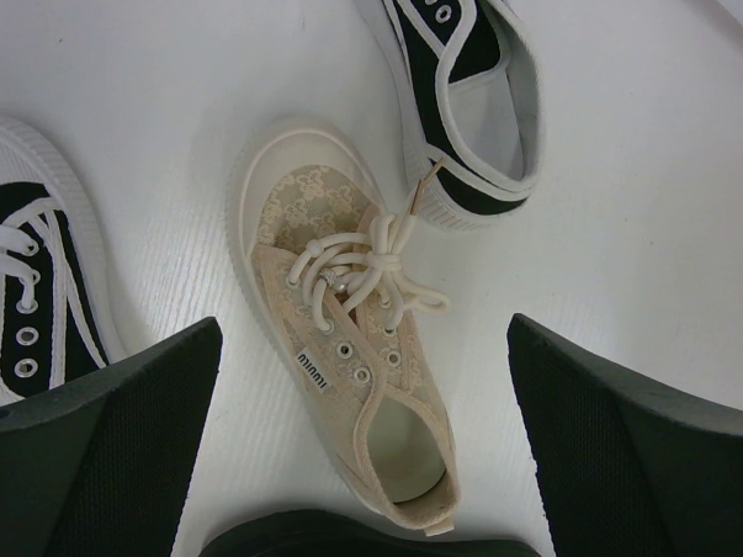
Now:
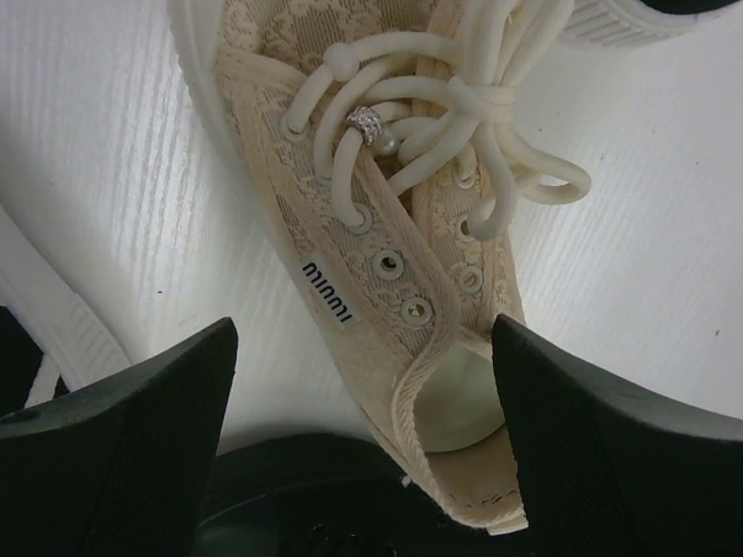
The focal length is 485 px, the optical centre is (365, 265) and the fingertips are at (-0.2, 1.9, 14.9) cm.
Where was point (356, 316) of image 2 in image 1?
[329, 383]
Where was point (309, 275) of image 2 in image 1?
[302, 361]
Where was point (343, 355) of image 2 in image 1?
[323, 414]
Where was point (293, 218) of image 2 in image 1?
[292, 330]
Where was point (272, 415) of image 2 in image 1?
[279, 494]
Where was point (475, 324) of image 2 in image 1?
[399, 385]
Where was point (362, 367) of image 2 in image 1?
[335, 418]
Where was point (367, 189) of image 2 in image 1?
[331, 309]
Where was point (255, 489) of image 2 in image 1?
[266, 546]
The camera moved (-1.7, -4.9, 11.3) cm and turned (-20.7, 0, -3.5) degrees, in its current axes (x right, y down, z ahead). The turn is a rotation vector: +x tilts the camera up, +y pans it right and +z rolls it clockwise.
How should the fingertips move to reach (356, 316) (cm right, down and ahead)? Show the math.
In image 1: (329, 383)
Lens distortion: small
Corrected for the turn = (329, 383) rotated by (20.7, 0, 3.5) degrees = (328, 203)
Disparity in y = 203 - 316 = -113 px
Pixels from centre = 203 - 265 = -62 px
Depth = (focal length · move down - pixels from centre · move ahead) / disparity = (485 · (-4.9) - (-62) · 11.3) / (-113) = (-2376.5 - (-700.6)) / (-113) = -1675.9 / (-113) = 14.8 cm
Right of the camera = (x - centre x) · depth / focal length = (356 - 365) · 14.8 / 485 = -0.3 cm
Down from the camera = (y - centre y) · depth / focal length = (316 - 265) · 14.8 / 485 = 1.6 cm
From the fingertips = (right, down, depth) - fingertips = (-0.3, 1.6, 14.8) - (-0.2, 1.9, 14.9) = (-0.1, -0.3, -0.1) cm
Between the fingers? yes
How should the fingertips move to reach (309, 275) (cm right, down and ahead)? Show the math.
In image 1: (302, 361)
Lens distortion: small
Corrected for the turn = (302, 361) rotated by (20.7, 0, 3.5) degrees = (302, 180)
Disparity in y = 180 - 275 = -95 px
Pixels from centre = 180 - 265 = -85 px
Depth = (focal length · move down - pixels from centre · move ahead) / disparity = (485 · (-4.9) - (-85) · 11.3) / (-95) = (-2376.5 - (-960.5)) / (-95) = -1416 / (-95) = 14.9 cm
Right of the camera = (x - centre x) · depth / focal length = (309 - 365) · 14.9 / 485 = -1.7 cm
Down from the camera = (y - centre y) · depth / focal length = (275 - 265) · 14.9 / 485 = 0.3 cm
From the fingertips = (right, down, depth) - fingertips = (-1.7, 0.3, 14.9) - (-0.2, 1.9, 14.9) = (-1.5, -1.6, 0.0) cm
Between the fingers? maybe
